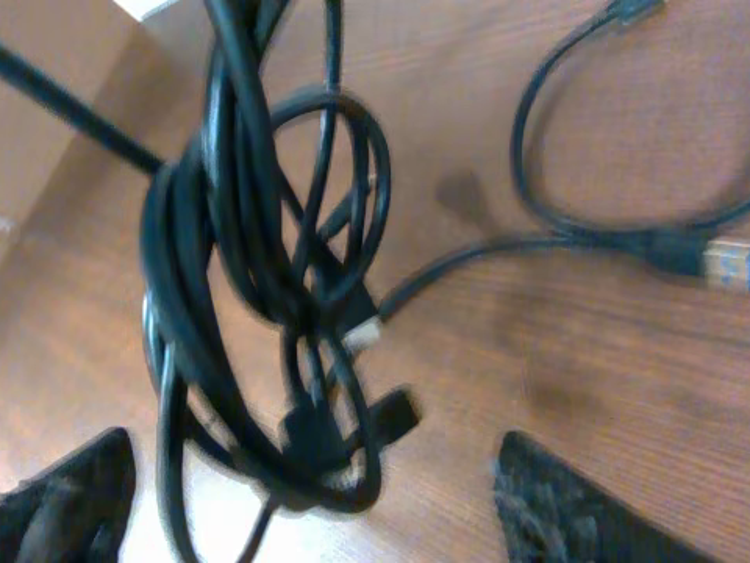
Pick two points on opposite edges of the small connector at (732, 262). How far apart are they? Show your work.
Physical size ~ 1.7 cm
Edges: (729, 288), (735, 241)
Size in pixels = sqrt((735 - 729)**2 + (288 - 241)**2) = 47 px
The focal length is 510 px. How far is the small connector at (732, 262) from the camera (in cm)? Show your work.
Depth = focal length * physical size / size in pixels = 510 * 1.7 / 47 = 18.4 cm
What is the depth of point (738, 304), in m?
0.17
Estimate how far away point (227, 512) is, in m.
0.27
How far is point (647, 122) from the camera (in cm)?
21.6
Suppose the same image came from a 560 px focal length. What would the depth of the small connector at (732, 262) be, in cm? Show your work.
Depth = focal length * physical size / size in pixels = 560 * 1.7 / 47 = 20.3 cm
